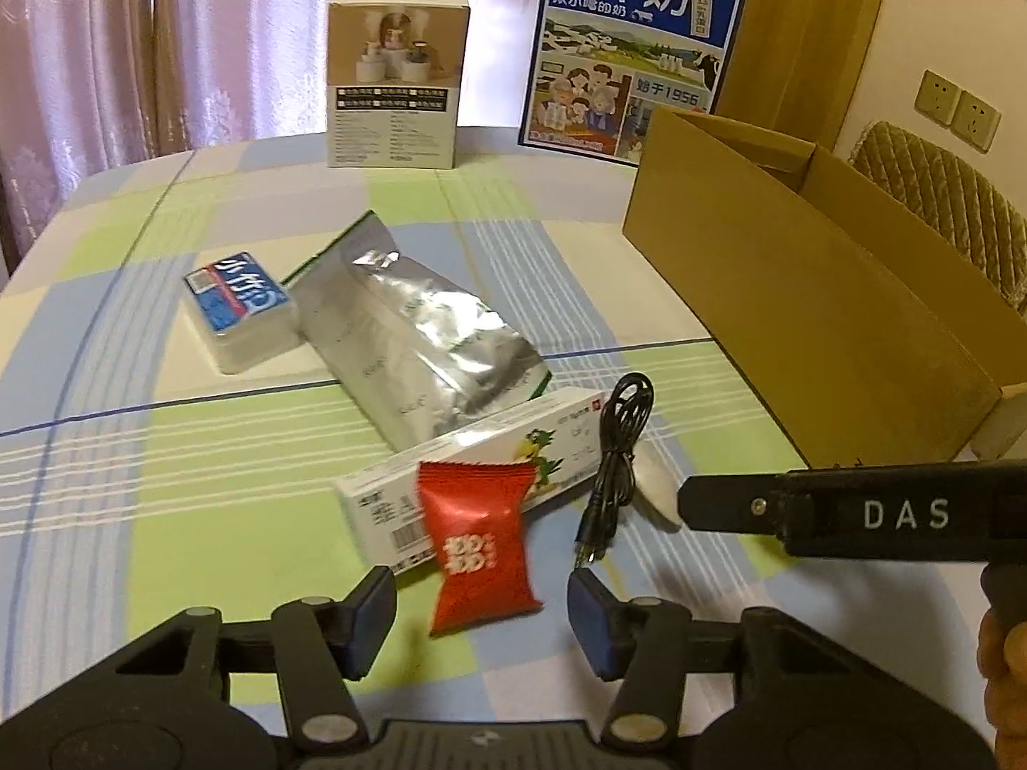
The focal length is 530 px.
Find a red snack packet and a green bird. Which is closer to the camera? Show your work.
Red snack packet: at (477, 544), depth ≈ 19.3 cm
Green bird: at (537, 443), depth ≈ 22.6 cm
Depths: 19.3 < 22.6
Closer: red snack packet
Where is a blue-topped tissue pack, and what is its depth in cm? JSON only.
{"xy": [240, 307], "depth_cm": 27.1}
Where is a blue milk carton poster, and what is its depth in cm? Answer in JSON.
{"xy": [627, 71], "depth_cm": 47.4}
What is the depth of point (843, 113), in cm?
69.6
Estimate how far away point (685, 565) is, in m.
0.237
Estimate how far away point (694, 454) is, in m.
0.284
